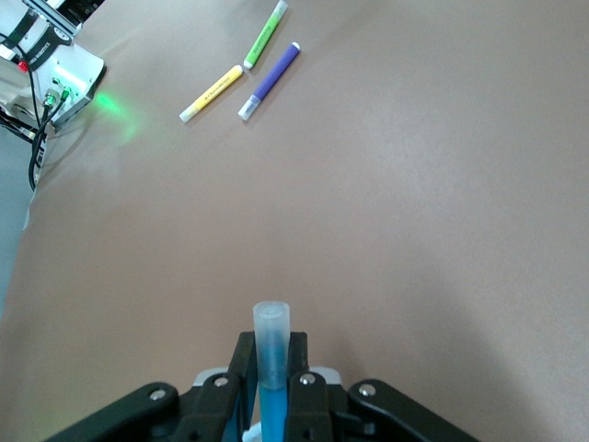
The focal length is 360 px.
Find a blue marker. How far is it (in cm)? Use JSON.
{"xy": [293, 51], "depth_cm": 50.7}
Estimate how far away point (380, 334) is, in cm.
28.1
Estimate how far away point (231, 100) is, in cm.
55.6
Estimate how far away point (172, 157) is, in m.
0.577
